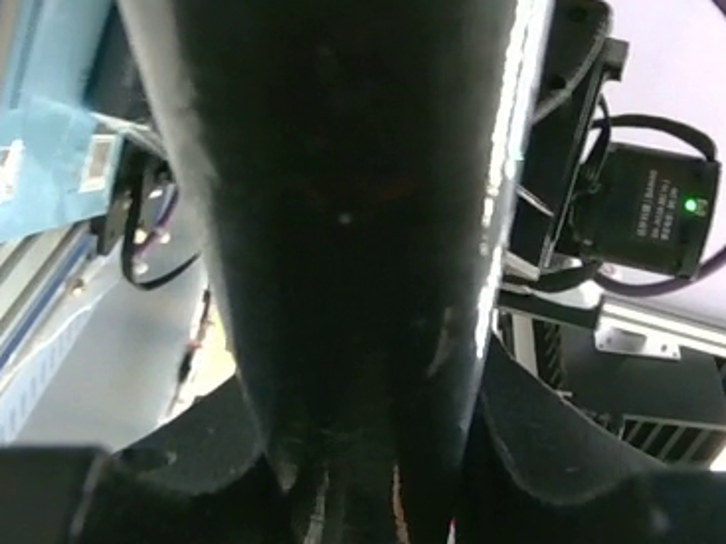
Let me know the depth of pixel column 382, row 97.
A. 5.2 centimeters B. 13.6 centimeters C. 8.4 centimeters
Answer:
A
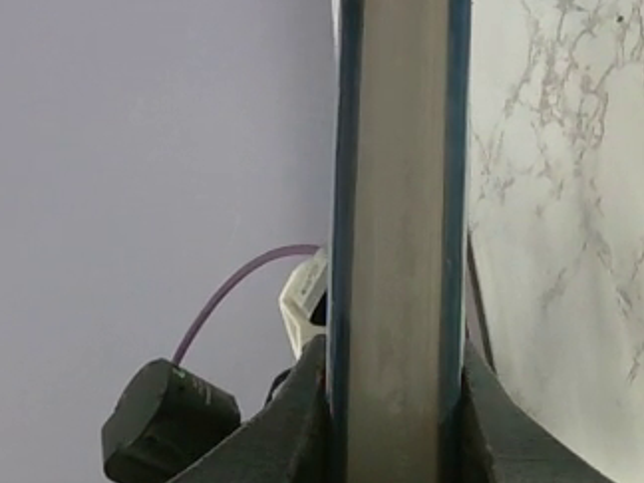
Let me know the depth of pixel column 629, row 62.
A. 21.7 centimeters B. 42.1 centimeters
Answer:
B
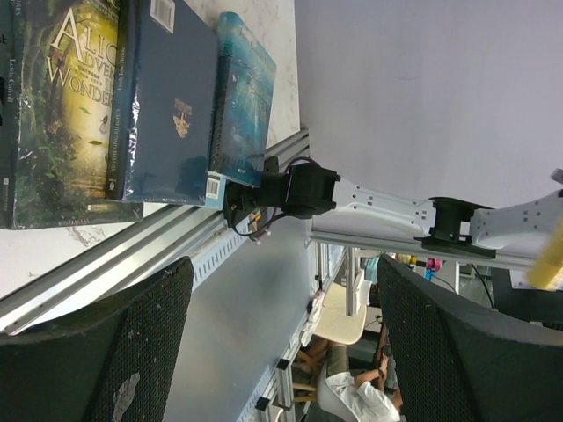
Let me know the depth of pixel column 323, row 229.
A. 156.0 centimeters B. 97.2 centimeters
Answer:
B
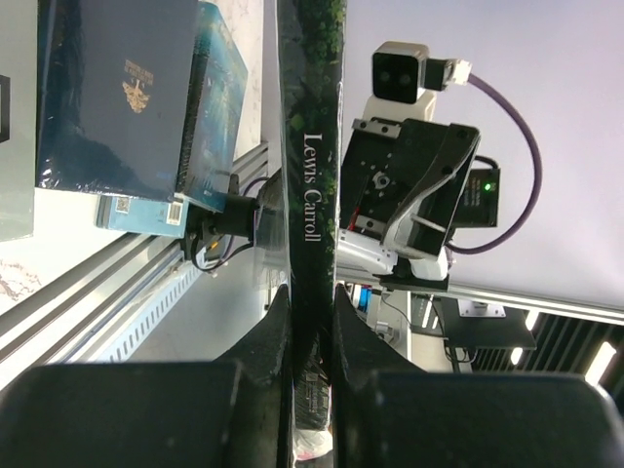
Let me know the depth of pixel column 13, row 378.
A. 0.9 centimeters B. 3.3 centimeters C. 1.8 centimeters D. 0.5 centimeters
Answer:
B
